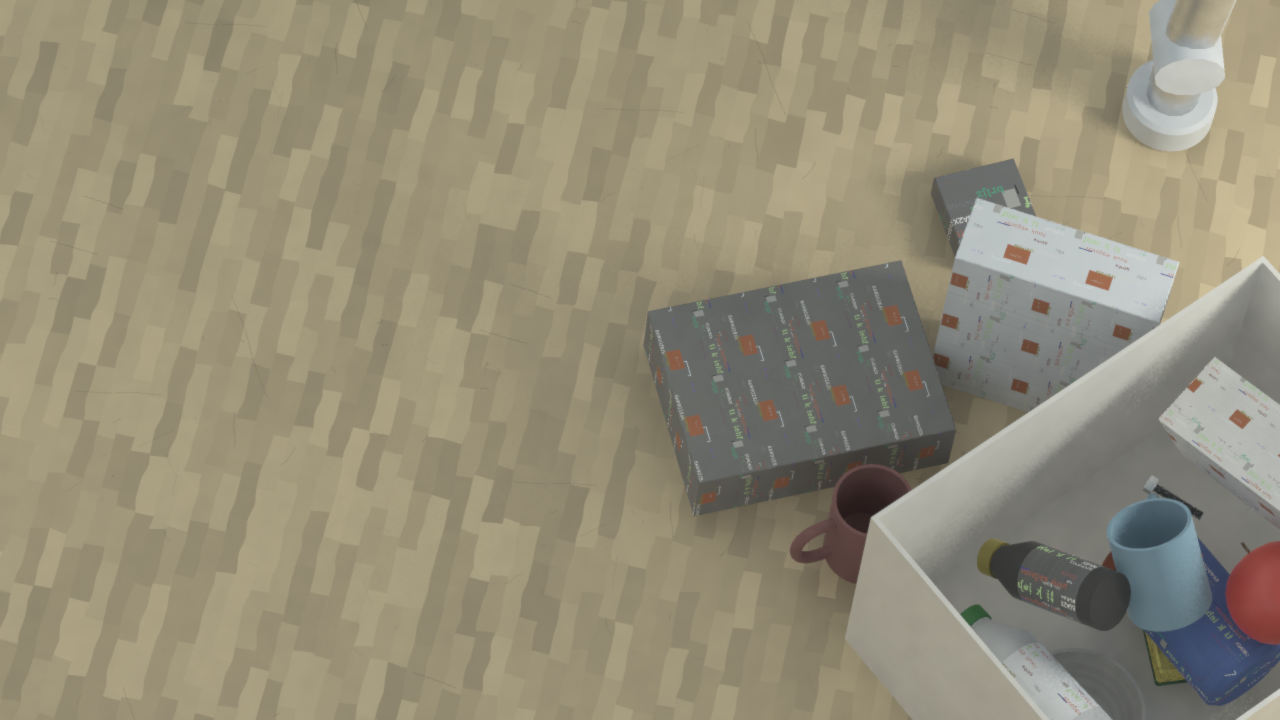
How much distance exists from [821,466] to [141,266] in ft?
1.953

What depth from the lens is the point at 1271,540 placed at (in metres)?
4.202

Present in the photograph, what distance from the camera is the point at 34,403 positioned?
13.780 ft

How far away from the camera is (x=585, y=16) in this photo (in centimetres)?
440.7

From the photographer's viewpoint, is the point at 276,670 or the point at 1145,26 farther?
the point at 1145,26

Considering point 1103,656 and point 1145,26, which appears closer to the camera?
point 1103,656

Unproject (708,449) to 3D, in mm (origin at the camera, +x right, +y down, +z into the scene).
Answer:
(55, 72, 4146)

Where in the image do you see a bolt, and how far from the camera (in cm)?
(1161, 491), 404.4 cm

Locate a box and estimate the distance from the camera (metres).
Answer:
[797,386], 4.178 metres

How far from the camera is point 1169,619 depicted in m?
4.003

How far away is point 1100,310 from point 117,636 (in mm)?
828

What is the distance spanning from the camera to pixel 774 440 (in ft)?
13.627

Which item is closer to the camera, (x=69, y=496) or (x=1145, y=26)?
(x=69, y=496)

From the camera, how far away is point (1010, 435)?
3999mm

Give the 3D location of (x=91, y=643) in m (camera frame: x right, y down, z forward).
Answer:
(-0.439, 0.227, 4.101)

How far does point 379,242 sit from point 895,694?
0.588 meters

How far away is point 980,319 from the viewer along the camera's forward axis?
13.595 feet

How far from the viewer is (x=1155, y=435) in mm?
4242

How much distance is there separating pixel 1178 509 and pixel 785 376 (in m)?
0.363
